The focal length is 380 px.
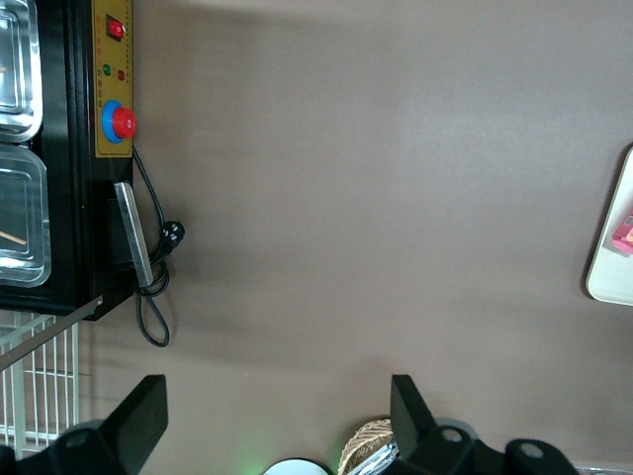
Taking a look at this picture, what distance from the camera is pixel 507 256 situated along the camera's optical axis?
1.990ft

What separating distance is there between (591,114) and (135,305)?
779mm

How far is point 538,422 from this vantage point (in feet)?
2.199

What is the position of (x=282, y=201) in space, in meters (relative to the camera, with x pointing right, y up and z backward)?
(-0.058, 0.065, -0.603)

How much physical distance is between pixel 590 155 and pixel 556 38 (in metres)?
0.176

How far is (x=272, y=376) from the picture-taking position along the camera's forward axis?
2.214 ft

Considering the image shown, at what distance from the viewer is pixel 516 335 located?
637 millimetres

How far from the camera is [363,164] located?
0.585 metres

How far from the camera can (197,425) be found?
70.3 cm

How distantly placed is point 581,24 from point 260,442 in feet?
2.746

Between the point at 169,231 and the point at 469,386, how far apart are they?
56.4cm

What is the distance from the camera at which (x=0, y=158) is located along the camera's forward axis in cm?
39.6

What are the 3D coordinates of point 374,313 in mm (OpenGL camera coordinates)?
(92, -117, -639)

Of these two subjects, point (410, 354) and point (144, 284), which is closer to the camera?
point (144, 284)

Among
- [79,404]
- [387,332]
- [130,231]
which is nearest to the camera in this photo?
[130,231]

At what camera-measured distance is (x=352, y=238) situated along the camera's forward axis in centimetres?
61.2

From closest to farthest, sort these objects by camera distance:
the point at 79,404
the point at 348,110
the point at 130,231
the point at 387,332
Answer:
the point at 130,231, the point at 348,110, the point at 387,332, the point at 79,404

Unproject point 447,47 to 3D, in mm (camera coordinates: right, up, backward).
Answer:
(182, 278, -543)

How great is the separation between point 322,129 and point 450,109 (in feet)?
0.623

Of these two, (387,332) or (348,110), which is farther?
(387,332)

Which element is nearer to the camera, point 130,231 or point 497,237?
point 130,231

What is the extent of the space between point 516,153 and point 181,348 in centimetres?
63.4

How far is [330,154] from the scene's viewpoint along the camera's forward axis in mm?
584
